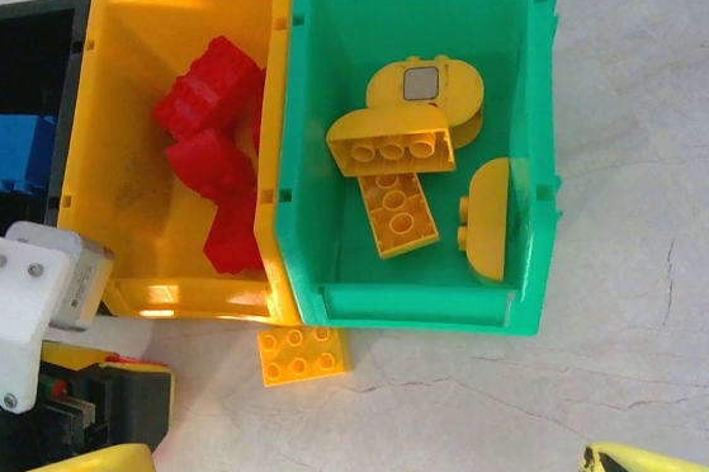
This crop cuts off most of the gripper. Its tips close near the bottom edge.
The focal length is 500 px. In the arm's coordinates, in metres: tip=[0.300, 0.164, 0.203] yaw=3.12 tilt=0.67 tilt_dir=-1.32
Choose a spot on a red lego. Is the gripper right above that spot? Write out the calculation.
Red lego: pixel (204, 99)
Going straight down, the gripper lands at: (439, 406)
Error right in the picture ~ -0.121 m
Error up in the picture ~ 0.173 m
Picture right, in the arm's axes = (cos(yaw), sin(yaw)) = (cos(3.12), sin(3.12)) = (-1.000, 0.022)
Picture up, in the arm's axes = (-sin(yaw), cos(yaw)) = (-0.022, -1.000)
Move = error right * picture right + error up * picture up = -0.121 * (-1.000, 0.022) + 0.173 * (-0.022, -1.000) = (0.117, -0.176) m
Target = tip + move = (0.300, 0.164) + (0.117, -0.176) = (0.417, -0.012) m
Length of the move = sqrt(0.117**2 + (-0.176)**2) = 0.211 m
Lined up (within 0.02 m)? 0.211 >= 0.02, so no
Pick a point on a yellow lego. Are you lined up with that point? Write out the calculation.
Yellow lego: pixel (405, 137)
Going straight down, the gripper lands at: (439, 406)
Error right in the picture ~ -0.008 m
Error up in the picture ~ 0.138 m
Picture right, in the arm's axes = (cos(yaw), sin(yaw)) = (cos(3.12), sin(3.12)) = (-1.000, 0.022)
Picture up, in the arm's axes = (-sin(yaw), cos(yaw)) = (-0.022, -1.000)
Move = error right * picture right + error up * picture up = -0.008 * (-1.000, 0.022) + 0.138 * (-0.022, -1.000) = (0.005, -0.138) m
Target = tip + move = (0.300, 0.164) + (0.005, -0.138) = (0.305, 0.026) m
Length of the move = sqrt(0.005**2 + (-0.138)**2) = 0.138 m
Lined up (within 0.02 m)? 0.138 >= 0.02, so no
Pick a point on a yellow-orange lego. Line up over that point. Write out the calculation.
Yellow-orange lego: pixel (297, 353)
Going straight down, the gripper lands at: (439, 406)
Error right in the picture ~ -0.076 m
Error up in the picture ~ 0.030 m
Picture right, in the arm's axes = (cos(yaw), sin(yaw)) = (cos(3.12), sin(3.12)) = (-1.000, 0.022)
Picture up, in the arm's axes = (-sin(yaw), cos(yaw)) = (-0.022, -1.000)
Move = error right * picture right + error up * picture up = -0.076 * (-1.000, 0.022) + 0.030 * (-0.022, -1.000) = (0.075, -0.032) m
Target = tip + move = (0.300, 0.164) + (0.075, -0.032) = (0.375, 0.132) m
Length of the move = sqrt(0.075**2 + (-0.032)**2) = 0.082 m
Lined up already (within 0.02 m)? 0.082 >= 0.02, so no
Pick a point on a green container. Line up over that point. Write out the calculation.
Green container: pixel (357, 26)
Going straight down, the gripper lands at: (439, 406)
Error right in the picture ~ -0.031 m
Error up in the picture ~ 0.202 m
Picture right, in the arm's axes = (cos(yaw), sin(yaw)) = (cos(3.12), sin(3.12)) = (-1.000, 0.022)
Picture up, in the arm's axes = (-sin(yaw), cos(yaw)) = (-0.022, -1.000)
Move = error right * picture right + error up * picture up = -0.031 * (-1.000, 0.022) + 0.202 * (-0.022, -1.000) = (0.027, -0.203) m
Target = tip + move = (0.300, 0.164) + (0.027, -0.203) = (0.327, -0.039) m
Length of the move = sqrt(0.027**2 + (-0.203)**2) = 0.205 m
Lined up already (within 0.02 m)? 0.205 >= 0.02, so no
